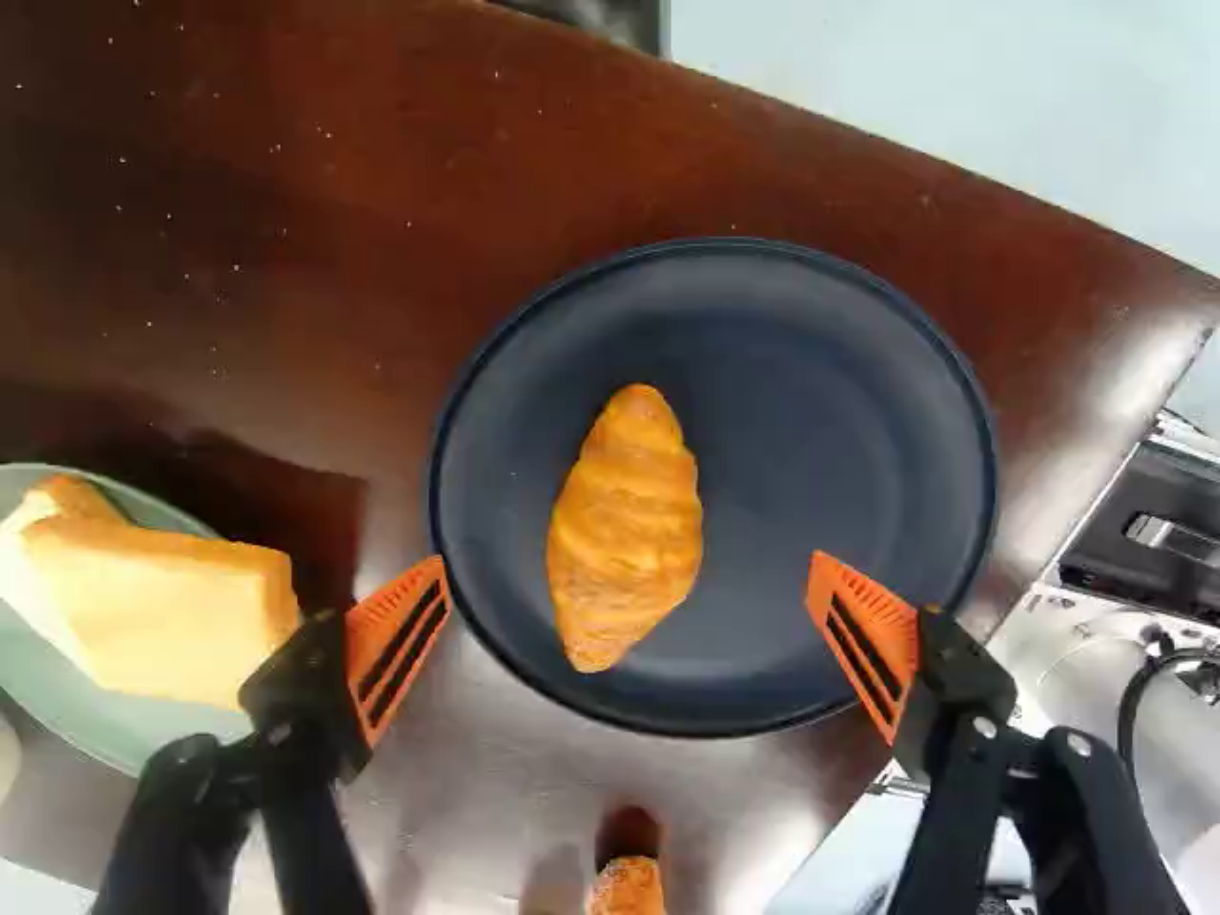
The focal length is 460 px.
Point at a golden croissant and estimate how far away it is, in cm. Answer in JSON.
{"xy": [630, 525], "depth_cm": 17.6}
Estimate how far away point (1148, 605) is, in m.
0.478
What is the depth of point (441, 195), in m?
0.175
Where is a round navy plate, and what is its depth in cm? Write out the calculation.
Position in the image: (841, 422)
Edges: (429, 488), (996, 488)
Size in pixels = 996 − 429 = 567 px
Real size ≈ 24.9 cm
Distance from the camera = focal length × real size / size in pixels = 460 × 24.9 / 567 = 20.2 cm
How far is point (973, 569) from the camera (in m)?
0.208
